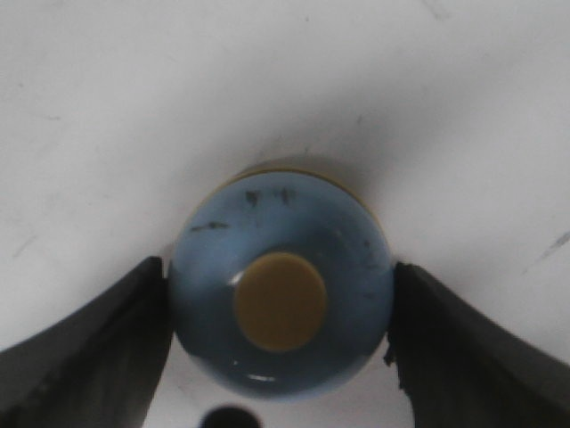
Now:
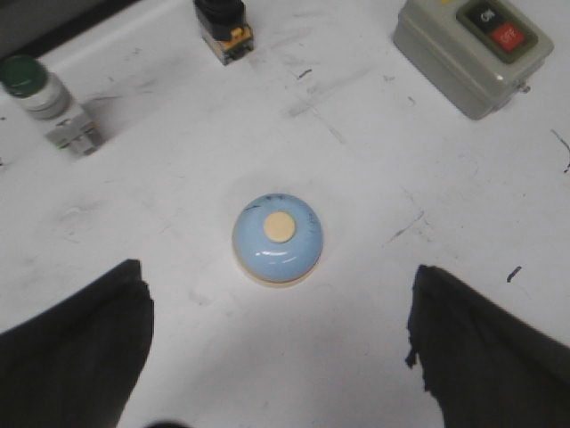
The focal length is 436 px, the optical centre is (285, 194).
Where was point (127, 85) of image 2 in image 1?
out of view
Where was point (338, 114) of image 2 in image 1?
out of view
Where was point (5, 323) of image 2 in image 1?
out of view
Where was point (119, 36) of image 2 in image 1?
out of view
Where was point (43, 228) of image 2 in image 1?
out of view
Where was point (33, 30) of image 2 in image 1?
out of view
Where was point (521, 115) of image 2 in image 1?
out of view
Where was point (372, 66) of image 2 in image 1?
out of view
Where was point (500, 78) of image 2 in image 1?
out of view
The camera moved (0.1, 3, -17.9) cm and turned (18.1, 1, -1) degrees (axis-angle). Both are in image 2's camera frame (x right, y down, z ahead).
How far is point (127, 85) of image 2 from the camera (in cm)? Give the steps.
Match in image 1: out of view, so can't triangulate
Depth by eye: about 33.8 cm
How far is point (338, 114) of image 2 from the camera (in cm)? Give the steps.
Match in image 1: out of view, so can't triangulate
Depth by eye: about 33.8 cm
